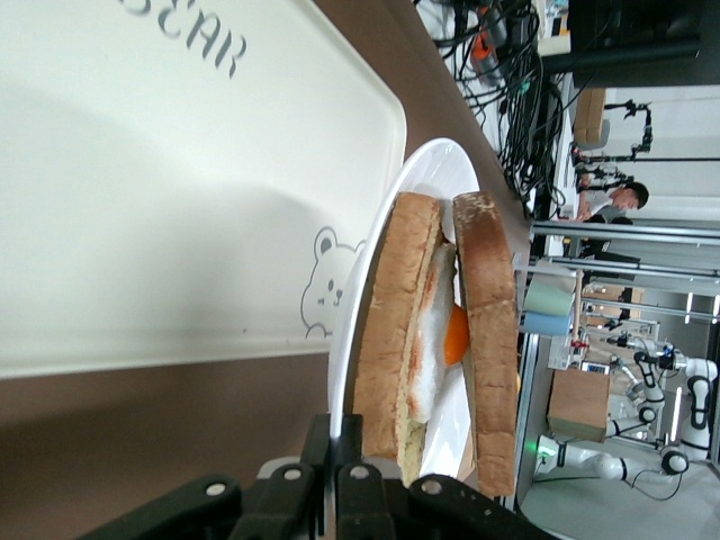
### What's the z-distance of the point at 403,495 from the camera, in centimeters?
11.4cm.

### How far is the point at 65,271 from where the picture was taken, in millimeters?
202mm.

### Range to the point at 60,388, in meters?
0.207m.

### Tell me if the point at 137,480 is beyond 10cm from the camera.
Yes.

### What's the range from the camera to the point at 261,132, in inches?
11.9in.

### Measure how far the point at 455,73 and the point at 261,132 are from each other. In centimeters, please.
44.1cm.

